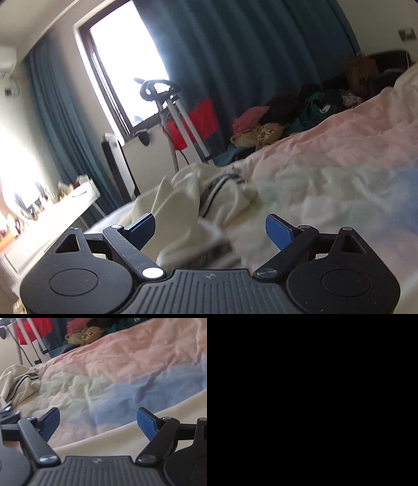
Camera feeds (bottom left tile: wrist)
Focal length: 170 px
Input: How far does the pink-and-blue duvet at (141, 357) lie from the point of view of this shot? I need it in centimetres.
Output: 42.8 centimetres.
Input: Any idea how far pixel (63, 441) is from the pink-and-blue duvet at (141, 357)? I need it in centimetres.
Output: 28.8 centimetres.
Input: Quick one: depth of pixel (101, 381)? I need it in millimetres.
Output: 404 millimetres.
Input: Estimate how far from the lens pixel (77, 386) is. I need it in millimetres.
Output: 418 millimetres.
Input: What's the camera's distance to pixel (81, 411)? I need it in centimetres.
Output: 34.6 centimetres.
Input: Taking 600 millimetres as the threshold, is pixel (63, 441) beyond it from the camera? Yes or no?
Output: No.
